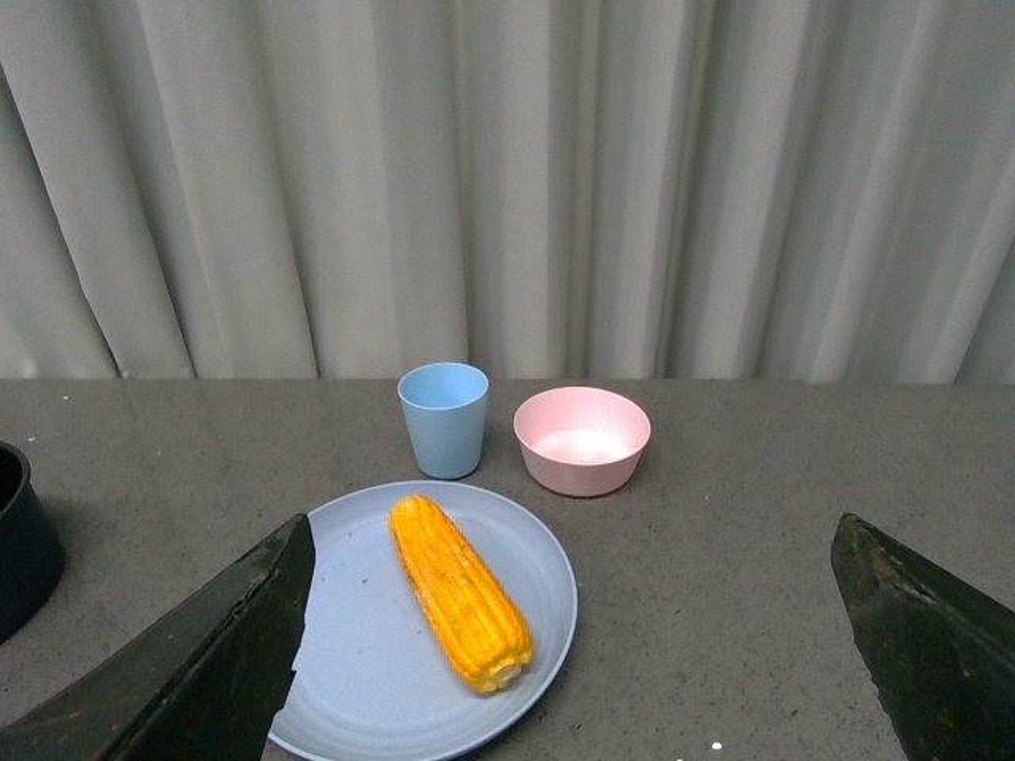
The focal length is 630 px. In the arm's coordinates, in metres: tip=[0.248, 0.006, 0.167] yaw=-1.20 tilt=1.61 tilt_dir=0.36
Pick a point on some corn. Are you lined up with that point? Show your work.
Corn: pixel (459, 590)
Going straight down, the gripper lands: below the image
Gap right in the image ≈ -0.045 m
Gap up in the image ≈ 0.207 m
Image right, in the arm's axes = (cos(yaw), sin(yaw)) = (cos(-1.20), sin(-1.20)) = (0.362, -0.932)
Image up, in the arm's axes = (-sin(yaw), cos(yaw)) = (0.932, 0.362)
Move = gap right × image right + gap up × image up = -0.045 × (0.362, -0.932) + 0.207 × (0.932, 0.362) = (0.177, 0.117) m
Goal = tip + move = (0.248, 0.006) + (0.177, 0.117) = (0.425, 0.123) m
Length of the move = √(0.177² + 0.117²) = 0.212 m
Lined up (within 0.02 m)? 0.212 ≥ 0.02, so no
